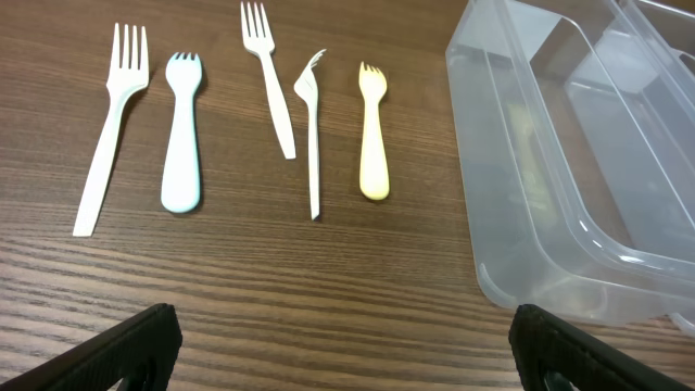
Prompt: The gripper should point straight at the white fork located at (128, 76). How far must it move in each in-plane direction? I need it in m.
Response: 0.164m to the left, then 0.038m up

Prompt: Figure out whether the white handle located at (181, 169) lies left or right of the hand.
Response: left

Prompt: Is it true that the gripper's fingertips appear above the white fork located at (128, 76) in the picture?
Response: no

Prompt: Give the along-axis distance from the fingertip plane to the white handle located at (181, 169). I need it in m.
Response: 0.140m

